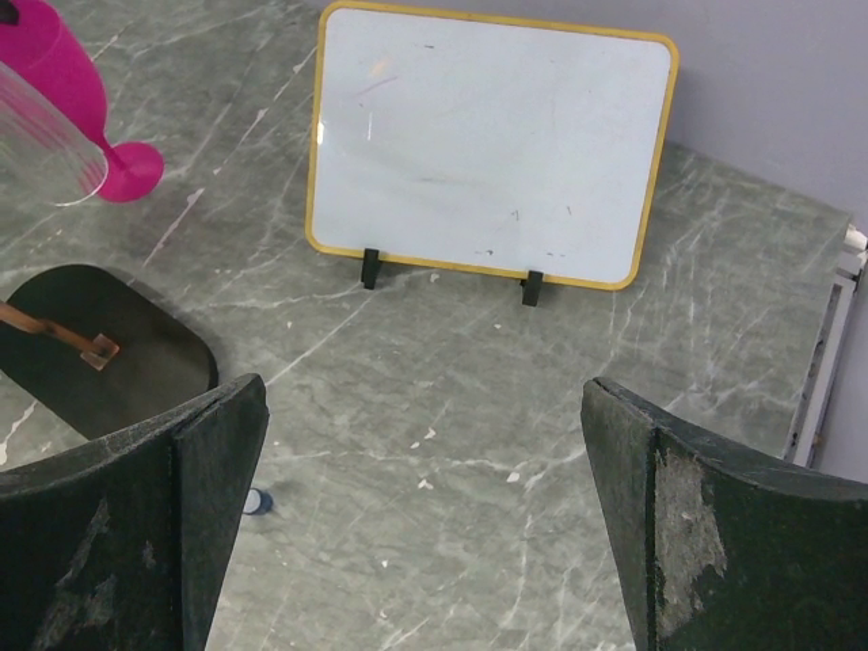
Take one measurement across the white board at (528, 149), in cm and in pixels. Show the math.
True size ≈ 29.7 cm
Opposite edges: (314, 124), (657, 165)
Size in the image = √((657 − 314)² + (165 − 124)²) = 345 px
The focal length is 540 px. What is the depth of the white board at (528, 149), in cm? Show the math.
Distance = focal length × true size ÷ size in the image = 540 × 29.7 ÷ 345 = 46.5 cm
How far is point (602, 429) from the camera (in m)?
0.126
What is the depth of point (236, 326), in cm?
49.1
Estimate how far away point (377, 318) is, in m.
0.492
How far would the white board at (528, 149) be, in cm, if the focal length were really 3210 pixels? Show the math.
Distance = focal length × true size ÷ size in the image = 3210 × 29.7 ÷ 345 = 276.3 cm
